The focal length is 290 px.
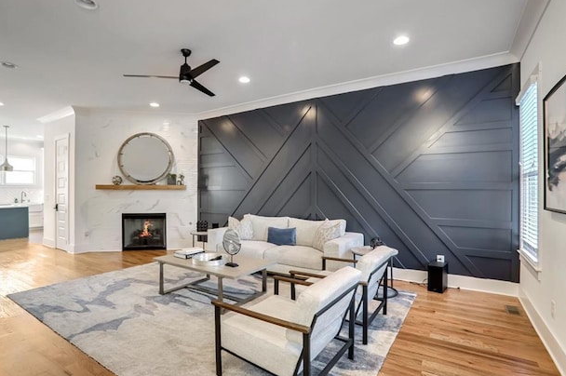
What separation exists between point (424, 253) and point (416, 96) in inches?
90.3

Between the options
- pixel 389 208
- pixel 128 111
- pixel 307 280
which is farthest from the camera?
pixel 128 111

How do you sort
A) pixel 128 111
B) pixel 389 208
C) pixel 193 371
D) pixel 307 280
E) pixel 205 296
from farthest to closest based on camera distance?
pixel 128 111, pixel 389 208, pixel 205 296, pixel 307 280, pixel 193 371

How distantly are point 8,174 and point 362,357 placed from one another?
11.9m

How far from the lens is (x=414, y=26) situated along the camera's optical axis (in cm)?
309

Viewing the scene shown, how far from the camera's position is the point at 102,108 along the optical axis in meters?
6.30

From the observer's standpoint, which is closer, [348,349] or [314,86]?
[348,349]

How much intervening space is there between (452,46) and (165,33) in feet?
11.0

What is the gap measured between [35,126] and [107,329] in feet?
25.5

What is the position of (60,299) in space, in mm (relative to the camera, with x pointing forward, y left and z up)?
(3599, 2760, -1383)

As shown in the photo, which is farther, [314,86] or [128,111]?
[128,111]

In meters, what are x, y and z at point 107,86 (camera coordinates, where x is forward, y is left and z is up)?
(4.87, 2.95, 1.72)

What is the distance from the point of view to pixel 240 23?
3008 millimetres

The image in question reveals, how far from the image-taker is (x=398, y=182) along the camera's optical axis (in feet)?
14.4

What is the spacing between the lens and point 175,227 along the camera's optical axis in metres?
6.78

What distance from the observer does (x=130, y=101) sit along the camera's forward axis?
19.1 ft

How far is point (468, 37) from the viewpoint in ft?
10.9

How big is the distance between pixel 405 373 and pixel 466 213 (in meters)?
2.59

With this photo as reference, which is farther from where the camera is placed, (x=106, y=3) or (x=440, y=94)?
(x=440, y=94)

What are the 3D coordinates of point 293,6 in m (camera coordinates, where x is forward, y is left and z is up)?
(2.74, -0.10, 1.71)

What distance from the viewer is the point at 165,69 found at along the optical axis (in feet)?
13.6

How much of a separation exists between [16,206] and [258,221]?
7.53m

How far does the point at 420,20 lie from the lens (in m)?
2.98
